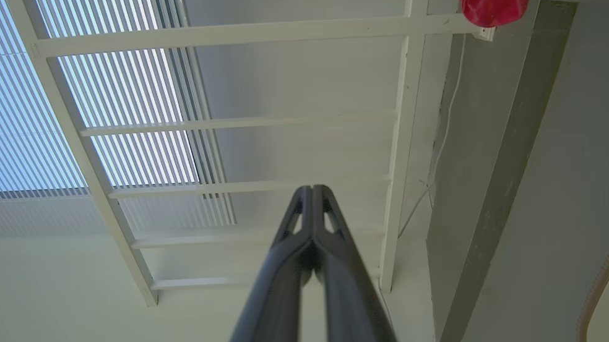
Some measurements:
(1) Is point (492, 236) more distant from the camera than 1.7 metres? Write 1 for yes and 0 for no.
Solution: 0
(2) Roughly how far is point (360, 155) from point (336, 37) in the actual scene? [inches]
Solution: The distance is about 20.2 inches.
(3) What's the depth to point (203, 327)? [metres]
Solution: 1.070 metres from the camera.
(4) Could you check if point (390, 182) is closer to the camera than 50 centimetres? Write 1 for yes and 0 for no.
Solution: 0
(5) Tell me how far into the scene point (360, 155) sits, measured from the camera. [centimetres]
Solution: I'd estimate 110.1 centimetres.
